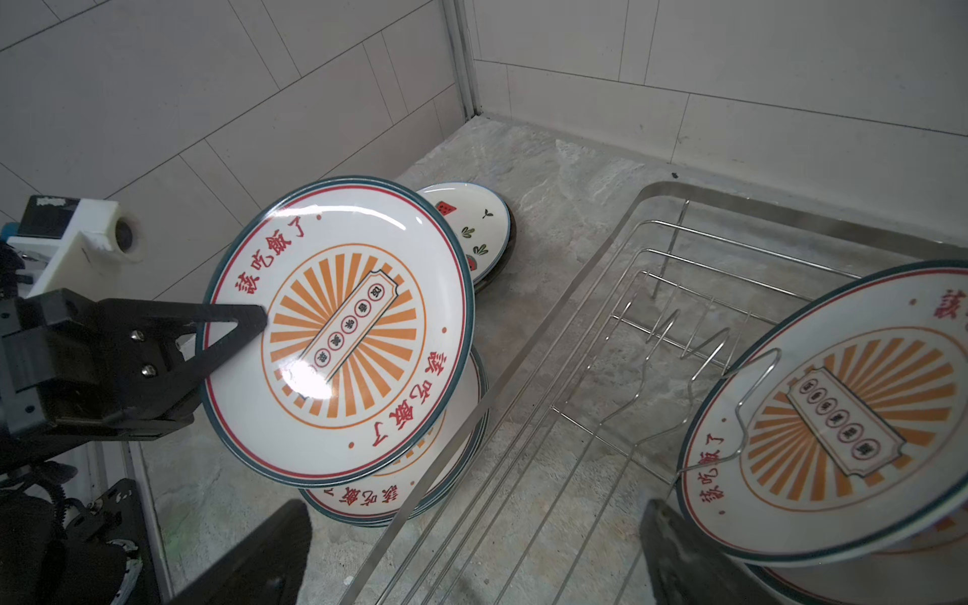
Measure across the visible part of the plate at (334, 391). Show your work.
Actual span: about 17.9 cm
Opposite edges: (335, 485), (343, 177)
Apparent span = sqrt((343 - 335)^2 + (485 - 177)^2) = 308 px
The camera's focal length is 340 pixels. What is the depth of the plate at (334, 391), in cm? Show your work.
Depth = focal length * actual span / apparent span = 340 * 17.9 / 308 = 19.8 cm
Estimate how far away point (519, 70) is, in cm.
57.9
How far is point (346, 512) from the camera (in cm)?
28.4
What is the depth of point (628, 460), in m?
0.28
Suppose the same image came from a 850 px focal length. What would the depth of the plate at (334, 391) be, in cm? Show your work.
Depth = focal length * actual span / apparent span = 850 * 17.9 / 308 = 49.4 cm
